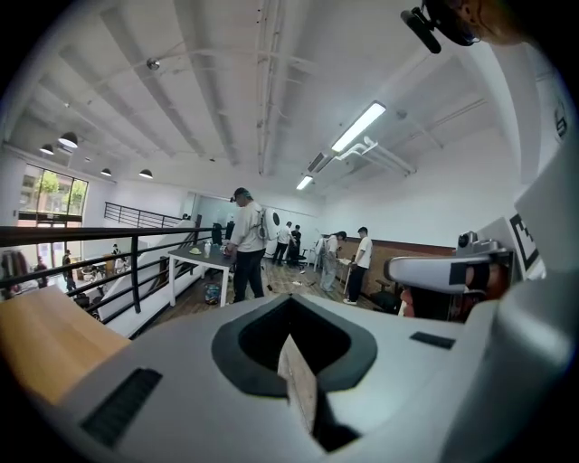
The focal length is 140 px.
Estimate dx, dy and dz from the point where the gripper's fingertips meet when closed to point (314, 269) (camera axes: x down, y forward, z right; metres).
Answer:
(1.414, 4.492, 0.846)

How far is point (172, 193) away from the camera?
4.273m

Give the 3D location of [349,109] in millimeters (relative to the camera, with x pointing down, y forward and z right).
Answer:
(-1955, 1729, 987)

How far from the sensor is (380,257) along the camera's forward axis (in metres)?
2.708

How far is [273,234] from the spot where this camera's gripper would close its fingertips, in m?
1.624

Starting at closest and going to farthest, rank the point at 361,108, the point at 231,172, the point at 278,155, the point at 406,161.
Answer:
the point at 361,108, the point at 406,161, the point at 278,155, the point at 231,172

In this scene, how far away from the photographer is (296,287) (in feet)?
9.812

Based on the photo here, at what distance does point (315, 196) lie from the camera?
5499mm

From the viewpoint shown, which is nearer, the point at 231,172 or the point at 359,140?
the point at 359,140

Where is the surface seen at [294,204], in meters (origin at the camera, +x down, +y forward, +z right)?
(-0.923, 5.371, 0.183)

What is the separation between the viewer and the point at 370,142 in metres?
1.666

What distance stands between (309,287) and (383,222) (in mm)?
2264

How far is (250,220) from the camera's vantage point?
1.598 meters

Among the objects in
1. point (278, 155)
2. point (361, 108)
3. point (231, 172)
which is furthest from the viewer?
point (231, 172)

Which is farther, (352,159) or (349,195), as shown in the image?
(349,195)

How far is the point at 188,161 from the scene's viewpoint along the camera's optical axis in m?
4.319

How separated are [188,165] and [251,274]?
5.267 meters

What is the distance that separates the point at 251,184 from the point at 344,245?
401.2cm

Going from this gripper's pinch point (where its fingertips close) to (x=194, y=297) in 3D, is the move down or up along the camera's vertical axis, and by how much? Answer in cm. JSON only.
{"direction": "down", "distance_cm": 97.6}

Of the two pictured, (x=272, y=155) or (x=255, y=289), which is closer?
(x=255, y=289)

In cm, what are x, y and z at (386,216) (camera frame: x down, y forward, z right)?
(-24.8, 261.0, 210.9)

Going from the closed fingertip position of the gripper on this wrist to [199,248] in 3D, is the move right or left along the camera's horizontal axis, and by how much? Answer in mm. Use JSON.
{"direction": "left", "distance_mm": 1329}

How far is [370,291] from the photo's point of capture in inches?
107.44

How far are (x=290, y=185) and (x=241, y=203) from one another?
12.789ft

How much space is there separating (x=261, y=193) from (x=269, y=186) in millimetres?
402

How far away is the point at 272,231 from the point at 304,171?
3371 mm

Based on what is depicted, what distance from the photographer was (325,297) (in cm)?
263.8
